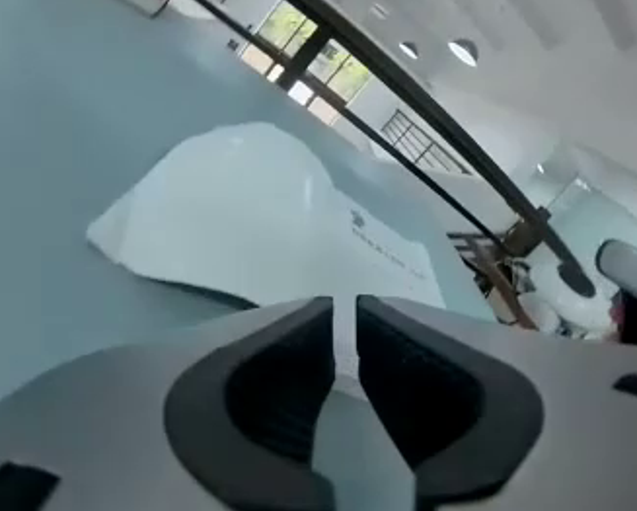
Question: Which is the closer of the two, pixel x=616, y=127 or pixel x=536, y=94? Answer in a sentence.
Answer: When pixel x=616, y=127 and pixel x=536, y=94 are compared by distance to the camera, the closer is pixel x=616, y=127.

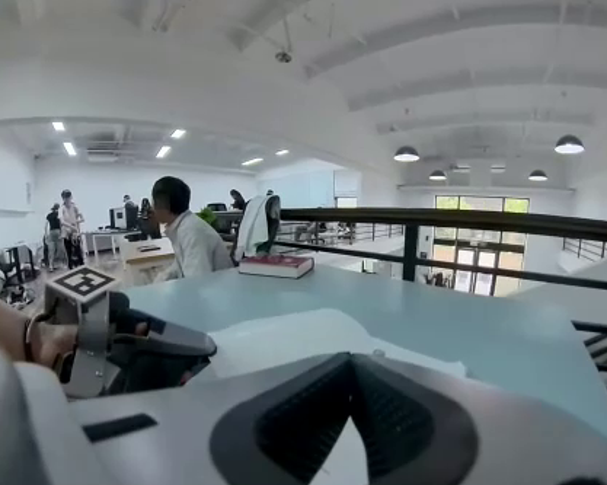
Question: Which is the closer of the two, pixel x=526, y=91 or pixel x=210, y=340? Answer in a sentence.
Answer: When pixel x=526, y=91 and pixel x=210, y=340 are compared by distance to the camera, the closer is pixel x=210, y=340.

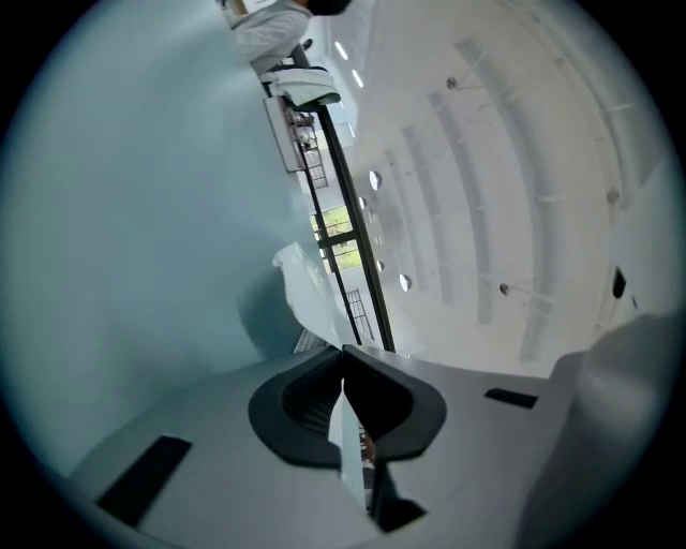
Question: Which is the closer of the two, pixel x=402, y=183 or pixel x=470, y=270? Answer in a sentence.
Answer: When pixel x=402, y=183 and pixel x=470, y=270 are compared by distance to the camera, the closer is pixel x=470, y=270.

